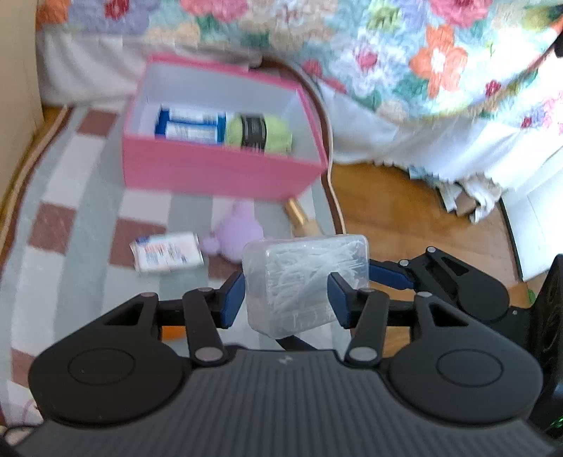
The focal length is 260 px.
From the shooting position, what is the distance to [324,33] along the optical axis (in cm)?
35.1

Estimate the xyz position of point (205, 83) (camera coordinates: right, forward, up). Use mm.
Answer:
(-137, 402, 237)

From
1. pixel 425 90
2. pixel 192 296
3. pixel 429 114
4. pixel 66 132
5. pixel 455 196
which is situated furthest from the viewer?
pixel 455 196

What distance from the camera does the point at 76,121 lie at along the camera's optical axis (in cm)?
32.0

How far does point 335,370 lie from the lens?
0.181 feet

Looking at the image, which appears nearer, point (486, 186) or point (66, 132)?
point (66, 132)

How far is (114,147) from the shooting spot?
0.337m

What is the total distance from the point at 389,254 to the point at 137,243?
47.1 cm

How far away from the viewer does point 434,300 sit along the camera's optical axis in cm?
8.4

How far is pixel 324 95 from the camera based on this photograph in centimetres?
46.6

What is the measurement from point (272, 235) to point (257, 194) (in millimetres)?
66

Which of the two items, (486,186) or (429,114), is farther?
(486,186)

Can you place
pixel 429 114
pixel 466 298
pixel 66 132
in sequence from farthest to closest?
pixel 429 114 → pixel 66 132 → pixel 466 298

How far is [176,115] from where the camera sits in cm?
40.0

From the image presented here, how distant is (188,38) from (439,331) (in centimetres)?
52.3

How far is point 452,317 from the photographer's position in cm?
7.2

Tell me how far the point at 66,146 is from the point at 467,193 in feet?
3.587

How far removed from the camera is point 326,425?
0.129 feet

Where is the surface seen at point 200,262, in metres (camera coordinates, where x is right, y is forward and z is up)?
(-0.101, 0.307, -0.053)

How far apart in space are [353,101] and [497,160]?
0.482 metres

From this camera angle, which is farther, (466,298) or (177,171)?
(177,171)

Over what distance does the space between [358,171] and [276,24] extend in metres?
0.389

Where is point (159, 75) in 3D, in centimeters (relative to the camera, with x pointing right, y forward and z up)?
(-20.9, 36.0, 24.2)
